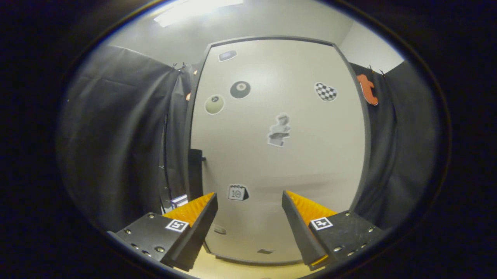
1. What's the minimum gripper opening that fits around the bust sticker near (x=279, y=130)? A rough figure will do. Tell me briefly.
It measures about 0.04m.
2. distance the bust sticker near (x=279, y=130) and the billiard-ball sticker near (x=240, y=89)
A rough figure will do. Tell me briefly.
Somewhere around 0.13m.
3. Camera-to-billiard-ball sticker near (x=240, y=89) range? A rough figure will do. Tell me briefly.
It's 0.24m away.
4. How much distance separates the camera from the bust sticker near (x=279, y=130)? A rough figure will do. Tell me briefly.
Its depth is about 0.22m.
